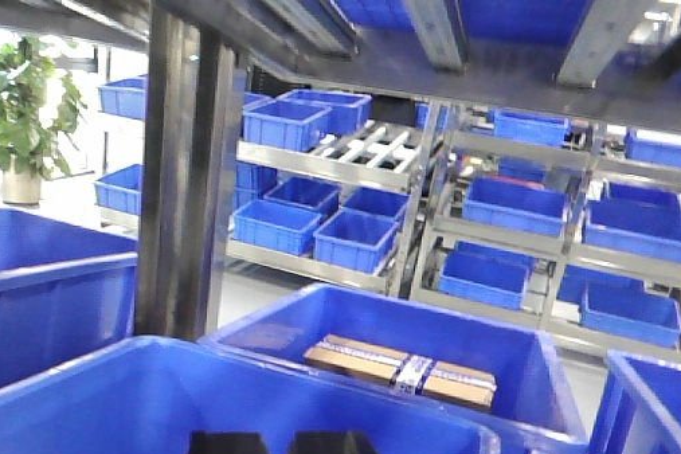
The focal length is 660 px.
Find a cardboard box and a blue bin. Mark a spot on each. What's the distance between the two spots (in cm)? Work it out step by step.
Cardboard box: pixel (391, 368), depth ≈ 89.5 cm
Blue bin: pixel (49, 301), depth ≈ 80.1 cm
Gap in the image plane ≈ 43.7 cm
Depth gap = 89.5 - 80.1 = 9.4 cm
Total distance = √(gap in the image plane² + depth gap²) = √(43.7² + 9.4²) = 44.7 cm
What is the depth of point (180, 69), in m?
0.804
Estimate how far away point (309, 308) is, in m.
0.961
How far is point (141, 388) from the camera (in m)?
0.601
